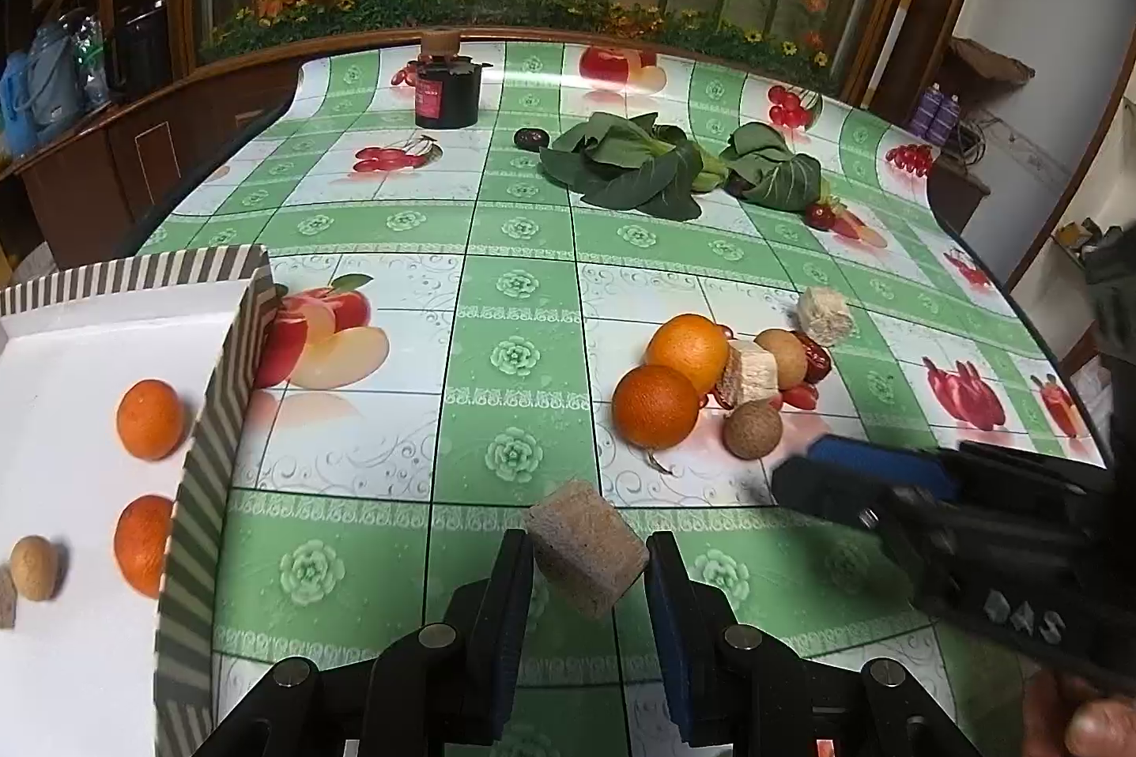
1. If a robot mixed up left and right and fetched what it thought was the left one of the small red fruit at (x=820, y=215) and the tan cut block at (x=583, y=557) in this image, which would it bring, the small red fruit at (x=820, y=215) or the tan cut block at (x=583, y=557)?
the small red fruit
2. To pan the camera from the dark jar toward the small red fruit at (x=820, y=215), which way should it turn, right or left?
right
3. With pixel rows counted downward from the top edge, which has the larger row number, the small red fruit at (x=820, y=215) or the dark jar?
the small red fruit
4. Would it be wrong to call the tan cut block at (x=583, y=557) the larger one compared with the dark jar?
yes
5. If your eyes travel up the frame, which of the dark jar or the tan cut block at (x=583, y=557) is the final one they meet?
the dark jar
